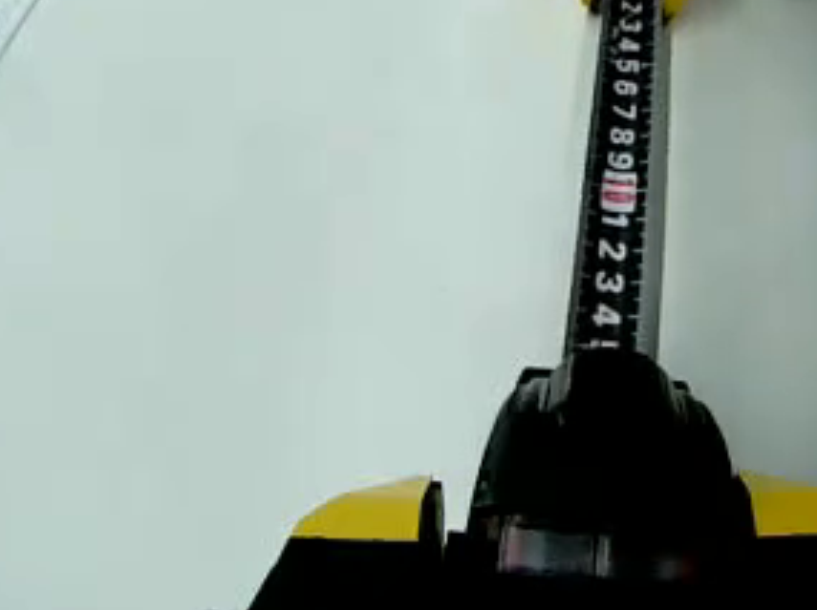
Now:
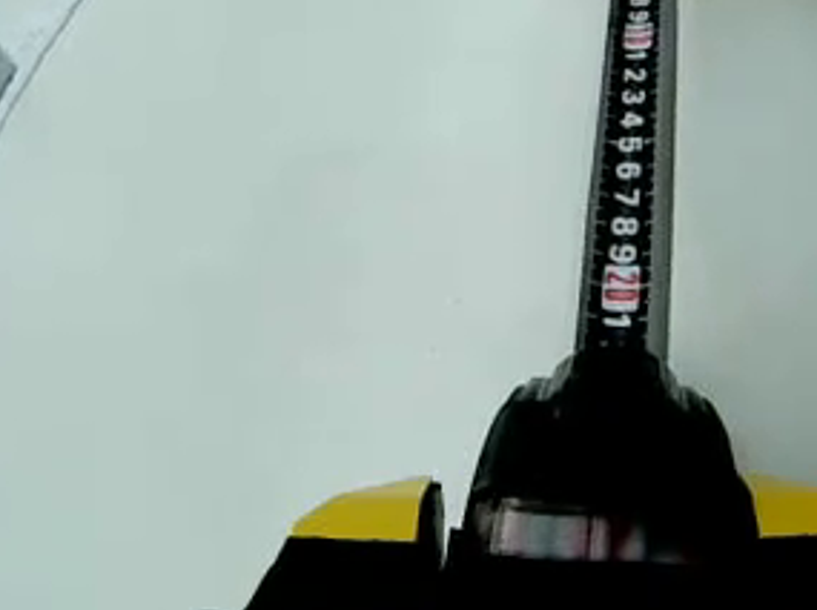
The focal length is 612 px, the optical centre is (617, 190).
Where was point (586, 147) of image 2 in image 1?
[575, 137]
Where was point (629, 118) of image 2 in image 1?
[619, 115]
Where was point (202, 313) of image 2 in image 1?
[191, 301]
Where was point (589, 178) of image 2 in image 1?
[578, 173]
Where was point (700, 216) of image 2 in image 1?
[687, 213]
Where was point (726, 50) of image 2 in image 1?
[715, 48]
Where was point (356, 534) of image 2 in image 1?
on the gripper
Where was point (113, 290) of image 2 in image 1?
[100, 276]
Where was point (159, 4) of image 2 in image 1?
out of view
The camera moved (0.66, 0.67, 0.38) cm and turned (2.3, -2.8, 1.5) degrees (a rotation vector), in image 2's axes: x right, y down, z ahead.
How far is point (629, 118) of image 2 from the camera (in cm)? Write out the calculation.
Match in image 1: (619, 115)
Lens distortion: small
Without the rotation = (619, 115) rotated by (-2.3, 2.8, -1.5) degrees = (647, 139)
Shift in y = 139 - 118 = 21 px
Pixels from centre = 139 - 190 = -51 px
Depth = (focal length * move down - pixels from centre * move ahead) / shift = (612 * 0.67 - (-51) * 0.38) / 21 = (410.04 - (-19.38)) / 21 = 429.42 / 21 = 20.4 cm
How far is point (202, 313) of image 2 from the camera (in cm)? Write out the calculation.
Match in image 1: (191, 301)
Lens distortion: too large to triangulate
Depth: about 17.6 cm
